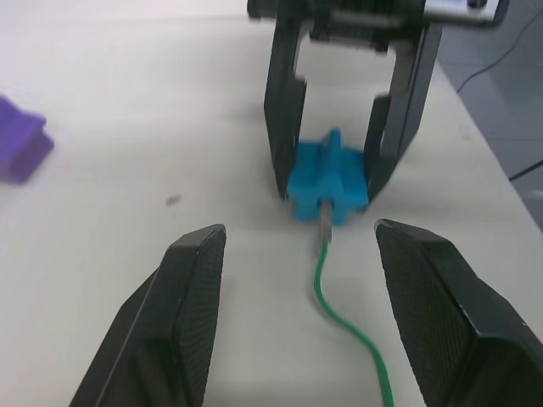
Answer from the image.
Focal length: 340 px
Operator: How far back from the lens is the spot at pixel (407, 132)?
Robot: Roughly 126 mm
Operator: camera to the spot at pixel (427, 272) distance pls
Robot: Roughly 68 mm
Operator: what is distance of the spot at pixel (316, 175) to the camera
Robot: Roughly 135 mm
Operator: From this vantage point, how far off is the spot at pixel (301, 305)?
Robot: Roughly 122 mm
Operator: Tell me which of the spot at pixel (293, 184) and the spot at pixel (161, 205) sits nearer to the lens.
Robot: The spot at pixel (293, 184)
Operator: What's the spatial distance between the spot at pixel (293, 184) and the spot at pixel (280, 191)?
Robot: Roughly 8 mm
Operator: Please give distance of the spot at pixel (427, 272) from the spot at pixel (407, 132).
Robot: Roughly 74 mm
